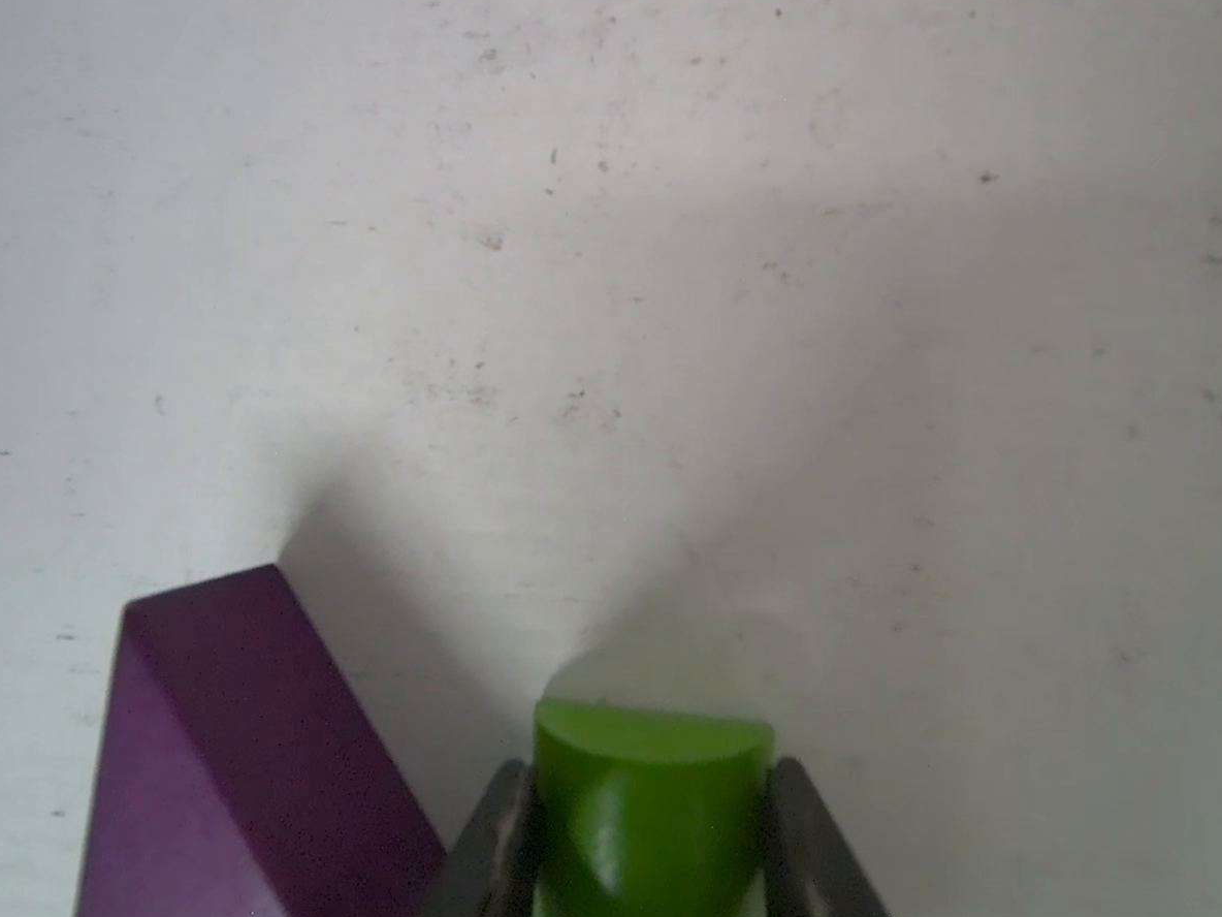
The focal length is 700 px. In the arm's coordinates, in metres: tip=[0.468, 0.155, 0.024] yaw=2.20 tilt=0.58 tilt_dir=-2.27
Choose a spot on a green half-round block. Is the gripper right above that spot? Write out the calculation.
Green half-round block: pixel (648, 882)
Where the gripper would land: (654, 799)
Error right in the image ≈ 0.001 m
Error up in the image ≈ -0.004 m
Image right, in the arm's axes = (cos(yaw), sin(yaw)) = (cos(2.20), sin(2.20)) = (-0.589, 0.808)
Image up, in the arm's axes = (-sin(yaw), cos(yaw)) = (-0.808, -0.589)
Move = error right × image right + error up × image up = 0.001 × (-0.589, 0.808) + (-0.004) × (-0.808, -0.589) = (0.003, 0.003) m
New position = tip + move = (0.468, 0.155) + (0.003, 0.003) = (0.471, 0.158) m
Distance to move = √(0.003² + 0.003²) = 0.004 m
Lined up (within 0.02 m)? 0.004 < 0.02, so yes
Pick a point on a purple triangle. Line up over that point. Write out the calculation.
Purple triangle: pixel (230, 807)
Where the gripper would land: (654, 799)
Error right in the image ≈ -0.049 m
Error up in the image ≈ 0.004 m
Image right, in the arm's axes = (cos(yaw), sin(yaw)) = (cos(2.20), sin(2.20)) = (-0.589, 0.808)
Image up, in the arm's axes = (-sin(yaw), cos(yaw)) = (-0.808, -0.589)
Move = error right × image right + error up × image up = -0.049 × (-0.589, 0.808) + 0.004 × (-0.808, -0.589) = (0.026, -0.042) m
New position = tip + move = (0.468, 0.155) + (0.026, -0.042) = (0.494, 0.113) m
Distance to move = √(0.026² + (-0.042)²) = 0.049 m
Lined up already (within 0.02 m)? 0.049 ≥ 0.02, so no
